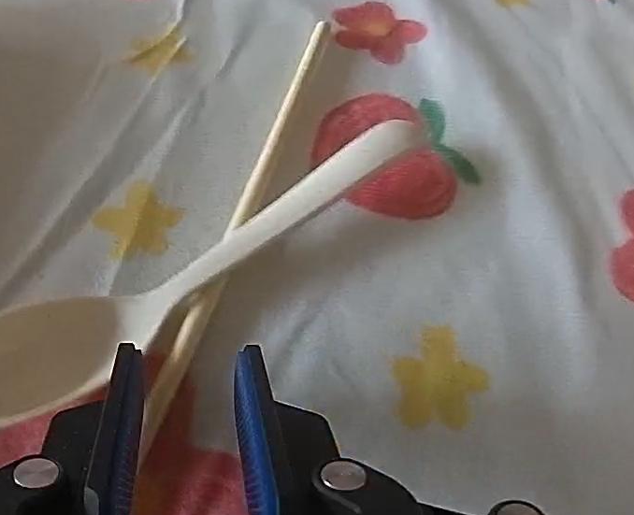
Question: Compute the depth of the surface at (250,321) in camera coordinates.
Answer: around 145 millimeters

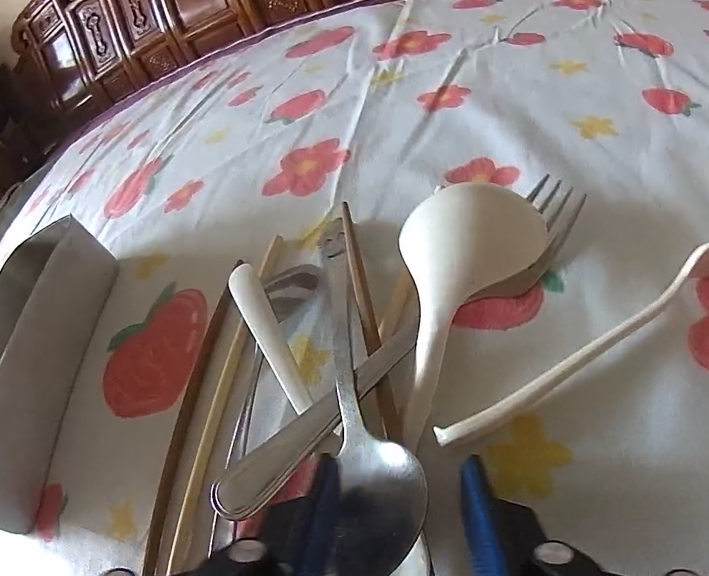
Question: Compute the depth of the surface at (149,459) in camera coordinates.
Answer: around 172 millimeters

